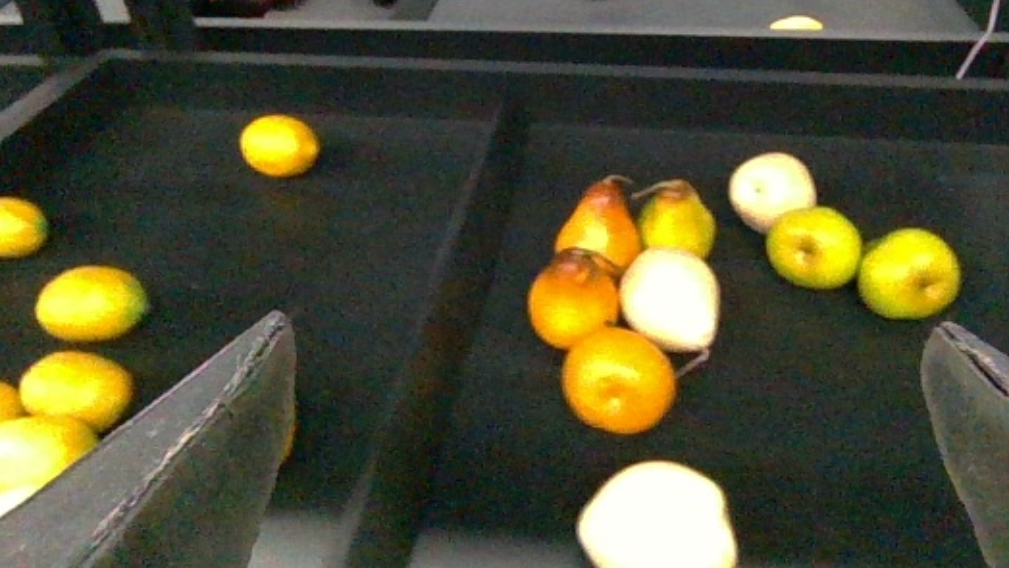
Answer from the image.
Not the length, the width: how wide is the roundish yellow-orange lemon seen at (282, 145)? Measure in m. 0.087
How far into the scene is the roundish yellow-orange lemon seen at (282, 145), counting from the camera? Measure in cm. 85.7
